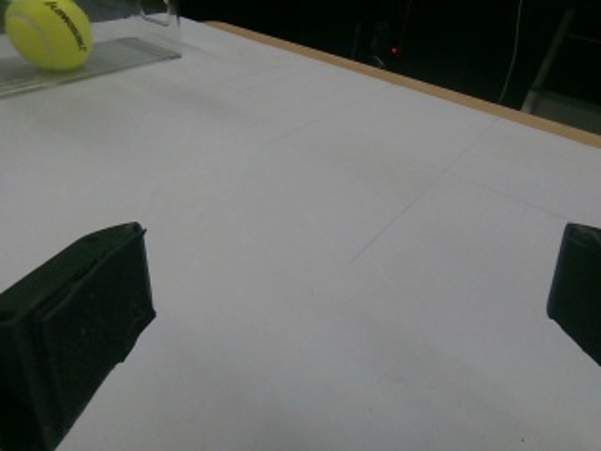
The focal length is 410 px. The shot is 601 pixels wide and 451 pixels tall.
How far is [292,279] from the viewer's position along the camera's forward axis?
203 mm

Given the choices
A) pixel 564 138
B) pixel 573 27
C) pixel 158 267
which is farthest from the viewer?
pixel 573 27

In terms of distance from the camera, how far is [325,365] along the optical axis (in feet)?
0.544

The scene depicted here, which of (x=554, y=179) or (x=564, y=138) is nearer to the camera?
(x=554, y=179)

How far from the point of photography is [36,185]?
9.79 inches

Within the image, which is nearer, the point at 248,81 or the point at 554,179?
the point at 554,179

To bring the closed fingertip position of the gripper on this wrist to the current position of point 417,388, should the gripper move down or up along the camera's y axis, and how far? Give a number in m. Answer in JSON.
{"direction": "down", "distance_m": 0.058}

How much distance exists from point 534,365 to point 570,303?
10.7 centimetres

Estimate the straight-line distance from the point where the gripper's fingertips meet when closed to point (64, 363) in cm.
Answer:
7.1

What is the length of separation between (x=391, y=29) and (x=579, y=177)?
1.696 meters

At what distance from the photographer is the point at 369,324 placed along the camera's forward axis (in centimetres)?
18.4

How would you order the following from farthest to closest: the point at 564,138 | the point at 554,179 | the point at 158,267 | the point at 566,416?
the point at 564,138, the point at 554,179, the point at 158,267, the point at 566,416

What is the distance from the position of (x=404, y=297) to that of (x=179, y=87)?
0.987 feet

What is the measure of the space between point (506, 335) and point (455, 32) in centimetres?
165.3

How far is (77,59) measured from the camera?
1.224 ft

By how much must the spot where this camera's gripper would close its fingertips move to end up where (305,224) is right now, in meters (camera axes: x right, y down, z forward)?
(-0.010, -0.007, 0.126)

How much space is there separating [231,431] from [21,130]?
27.3cm

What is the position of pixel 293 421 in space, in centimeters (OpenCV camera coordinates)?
(-0.2, 7.1, 14.7)

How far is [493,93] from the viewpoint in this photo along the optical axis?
1.488 metres

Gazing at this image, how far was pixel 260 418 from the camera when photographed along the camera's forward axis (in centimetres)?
14.7

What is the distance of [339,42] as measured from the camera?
58.47 inches

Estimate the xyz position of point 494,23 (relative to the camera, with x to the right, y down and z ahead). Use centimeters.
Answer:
(68.5, -71.1, 140.5)

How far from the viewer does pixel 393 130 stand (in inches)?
13.90

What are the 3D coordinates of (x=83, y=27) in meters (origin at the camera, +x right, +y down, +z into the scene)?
(-0.190, -0.174, 0.362)

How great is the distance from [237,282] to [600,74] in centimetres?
154.7

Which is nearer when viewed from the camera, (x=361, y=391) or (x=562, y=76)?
(x=361, y=391)

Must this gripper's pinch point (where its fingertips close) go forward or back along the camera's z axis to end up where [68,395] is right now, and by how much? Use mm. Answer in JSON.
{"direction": "back", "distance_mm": 49}
